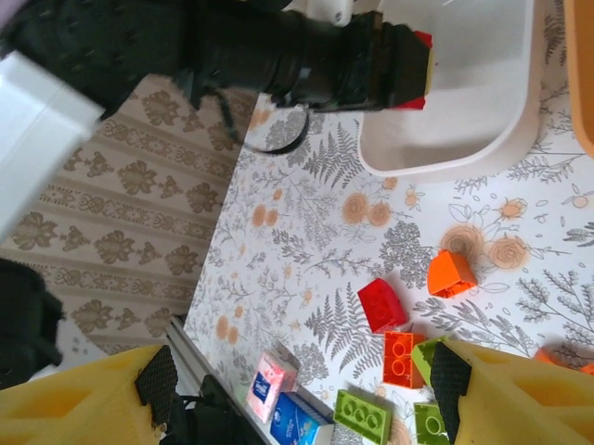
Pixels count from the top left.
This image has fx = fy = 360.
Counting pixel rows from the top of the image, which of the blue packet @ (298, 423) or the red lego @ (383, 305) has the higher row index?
the blue packet
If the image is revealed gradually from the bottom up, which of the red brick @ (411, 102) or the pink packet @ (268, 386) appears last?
the red brick
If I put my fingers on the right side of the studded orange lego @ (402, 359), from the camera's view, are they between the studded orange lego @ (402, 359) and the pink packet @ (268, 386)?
no
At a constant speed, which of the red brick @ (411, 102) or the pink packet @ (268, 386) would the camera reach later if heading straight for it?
the pink packet
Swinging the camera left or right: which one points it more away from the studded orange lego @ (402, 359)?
left
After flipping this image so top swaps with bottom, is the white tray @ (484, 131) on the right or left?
right
